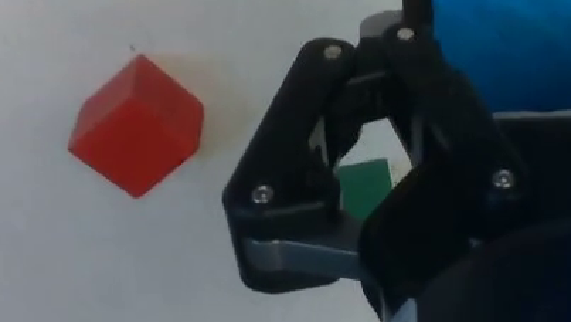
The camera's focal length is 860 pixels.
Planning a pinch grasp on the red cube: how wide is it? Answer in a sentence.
The true width of the red cube is 0.066 m.
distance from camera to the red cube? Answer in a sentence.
The red cube lies at roughly 0.462 m from the camera.
